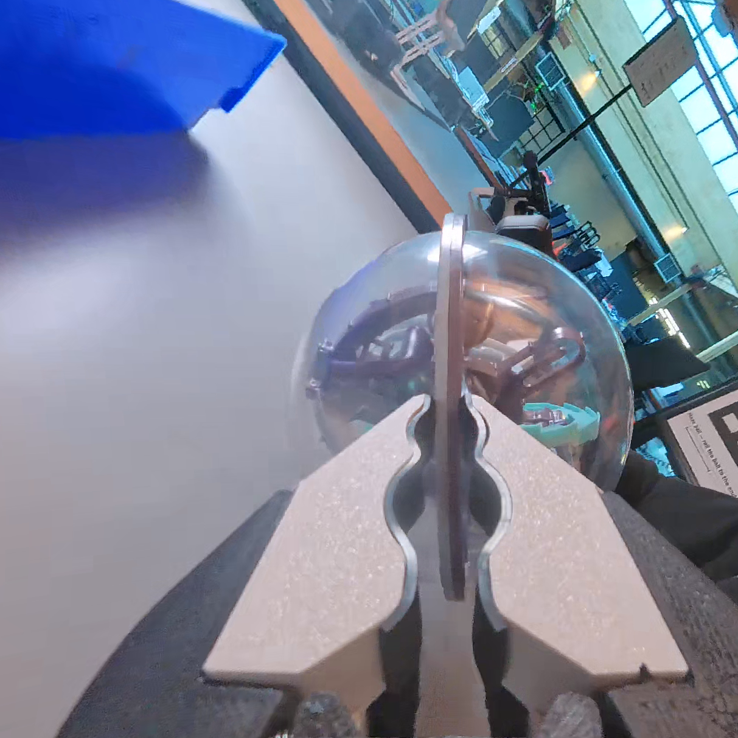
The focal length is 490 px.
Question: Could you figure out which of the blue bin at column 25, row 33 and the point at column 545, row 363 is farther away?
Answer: The blue bin at column 25, row 33

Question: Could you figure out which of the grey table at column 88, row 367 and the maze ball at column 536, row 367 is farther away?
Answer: The grey table

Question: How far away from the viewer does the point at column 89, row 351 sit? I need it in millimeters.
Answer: Approx. 244 mm

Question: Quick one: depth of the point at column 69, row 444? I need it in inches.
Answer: Approx. 8.2 in

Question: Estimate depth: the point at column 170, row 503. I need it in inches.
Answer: Approx. 8.6 in

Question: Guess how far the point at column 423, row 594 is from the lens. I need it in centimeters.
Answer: Approx. 29.4 cm

